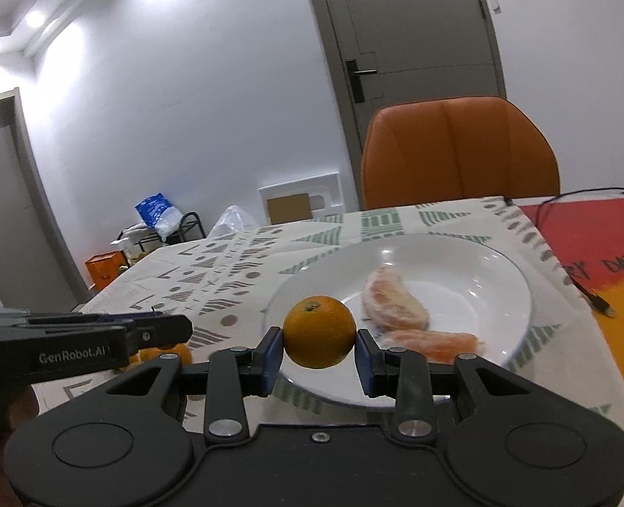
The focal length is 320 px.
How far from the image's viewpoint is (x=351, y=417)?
0.613 ft

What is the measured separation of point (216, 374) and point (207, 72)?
1874 mm

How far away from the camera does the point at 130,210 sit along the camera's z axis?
80.22 inches

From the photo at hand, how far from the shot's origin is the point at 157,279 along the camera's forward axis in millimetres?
472

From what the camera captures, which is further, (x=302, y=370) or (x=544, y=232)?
(x=544, y=232)

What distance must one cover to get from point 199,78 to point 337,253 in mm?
1717

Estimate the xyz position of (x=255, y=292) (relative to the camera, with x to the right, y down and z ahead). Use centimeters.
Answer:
(-6.2, 4.3, 35.3)

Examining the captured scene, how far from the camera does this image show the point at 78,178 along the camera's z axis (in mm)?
2018

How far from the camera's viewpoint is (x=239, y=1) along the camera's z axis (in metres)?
1.314

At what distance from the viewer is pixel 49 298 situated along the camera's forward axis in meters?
1.997

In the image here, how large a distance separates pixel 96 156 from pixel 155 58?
2.839 ft

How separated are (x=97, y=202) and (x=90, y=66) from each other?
1.043 metres

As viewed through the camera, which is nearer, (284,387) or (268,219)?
(284,387)

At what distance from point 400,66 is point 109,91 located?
1.833 metres

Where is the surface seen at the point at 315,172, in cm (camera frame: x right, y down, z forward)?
(1.7, -43.0, 169.0)

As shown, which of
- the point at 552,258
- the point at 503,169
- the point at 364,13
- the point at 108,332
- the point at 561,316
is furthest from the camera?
the point at 364,13

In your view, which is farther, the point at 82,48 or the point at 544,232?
the point at 82,48

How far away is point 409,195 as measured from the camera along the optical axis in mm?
659

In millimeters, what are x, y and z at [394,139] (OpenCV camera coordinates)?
(179, -251, 660)

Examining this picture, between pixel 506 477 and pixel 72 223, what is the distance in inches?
119.87

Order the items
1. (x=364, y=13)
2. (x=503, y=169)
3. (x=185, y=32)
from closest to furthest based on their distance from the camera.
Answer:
(x=503, y=169)
(x=364, y=13)
(x=185, y=32)

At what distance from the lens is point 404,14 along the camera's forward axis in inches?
47.90

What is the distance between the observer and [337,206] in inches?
67.68
